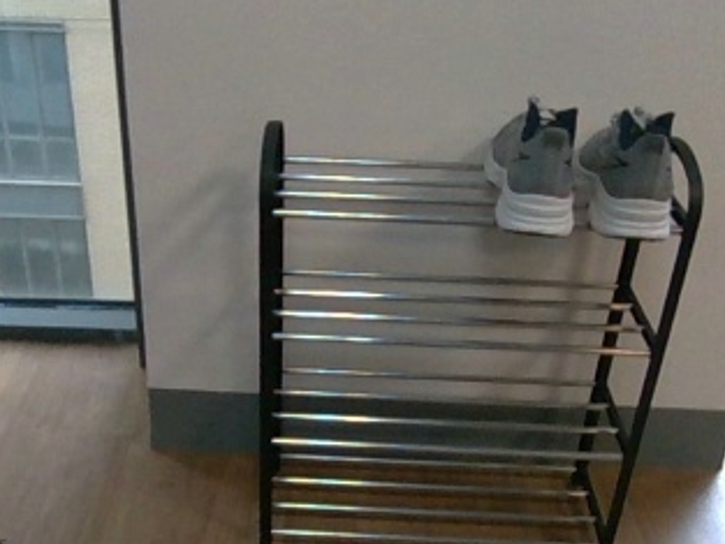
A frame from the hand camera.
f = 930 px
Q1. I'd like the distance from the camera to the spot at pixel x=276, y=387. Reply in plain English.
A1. Approximately 4 feet.

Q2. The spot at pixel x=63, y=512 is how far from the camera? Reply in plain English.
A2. The depth is 4 feet.

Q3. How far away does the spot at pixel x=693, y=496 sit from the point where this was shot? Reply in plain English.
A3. Roughly 4 feet.

